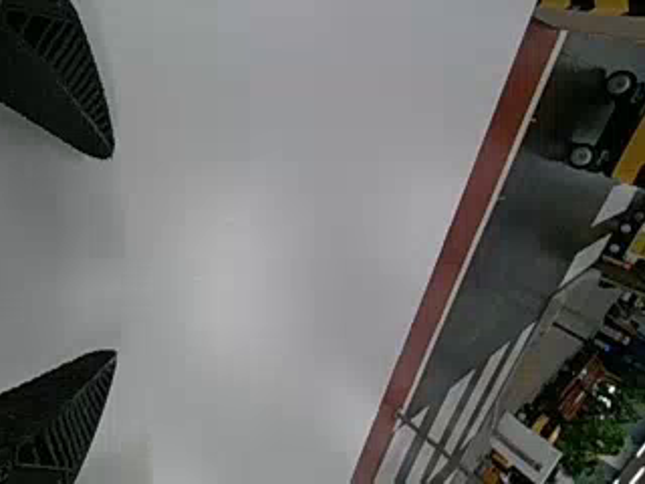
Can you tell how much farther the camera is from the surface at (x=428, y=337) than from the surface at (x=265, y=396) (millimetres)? 2751
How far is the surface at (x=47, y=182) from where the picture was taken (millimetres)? 161
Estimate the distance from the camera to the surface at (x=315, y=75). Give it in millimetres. 234
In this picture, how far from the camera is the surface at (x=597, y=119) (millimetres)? 3640
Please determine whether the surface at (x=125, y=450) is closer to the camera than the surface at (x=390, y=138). yes
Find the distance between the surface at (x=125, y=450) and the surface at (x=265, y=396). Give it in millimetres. 116
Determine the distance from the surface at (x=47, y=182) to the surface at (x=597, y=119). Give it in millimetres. 4282
